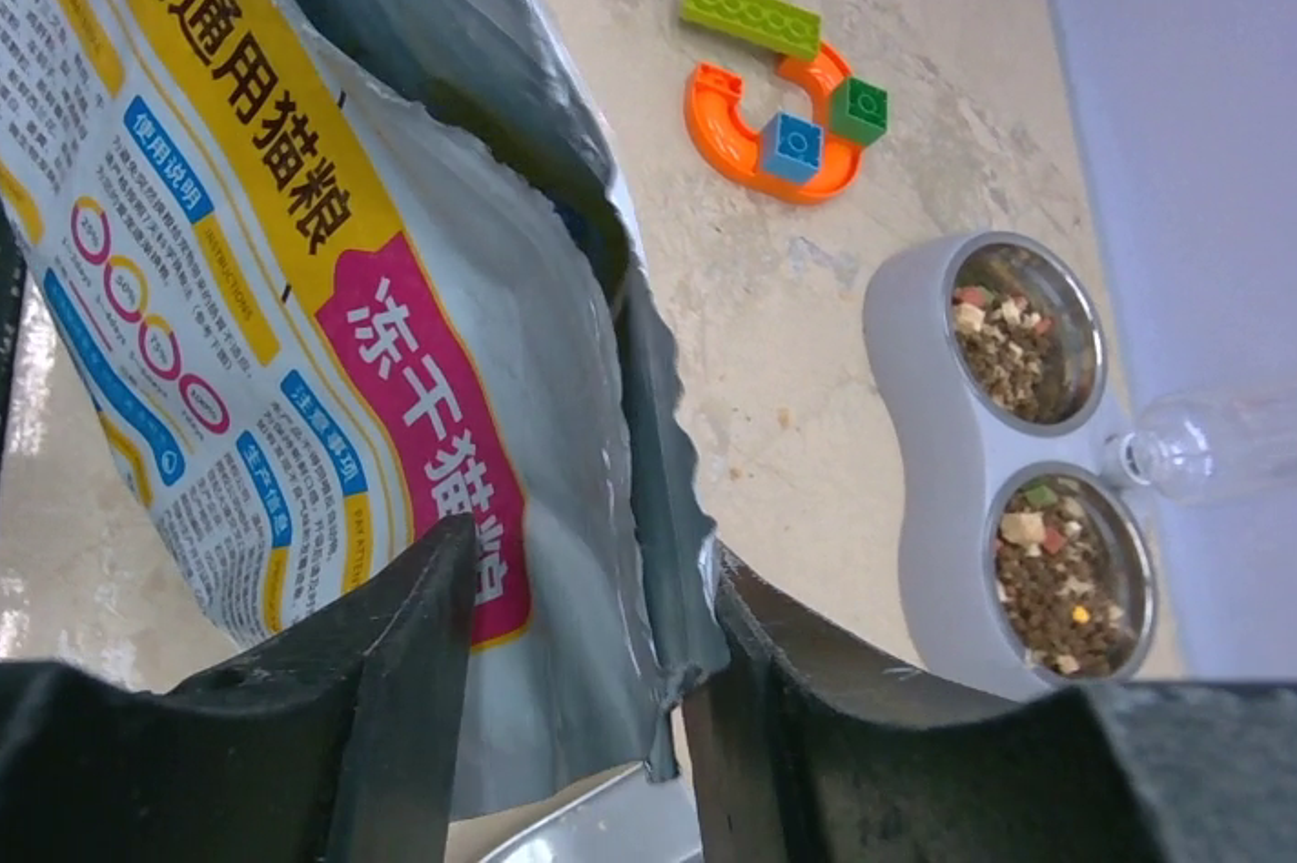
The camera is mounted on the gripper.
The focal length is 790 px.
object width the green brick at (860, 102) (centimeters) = 3.9
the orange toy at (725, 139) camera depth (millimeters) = 493
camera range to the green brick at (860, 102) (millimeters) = 506
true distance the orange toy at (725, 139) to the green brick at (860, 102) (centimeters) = 9.5
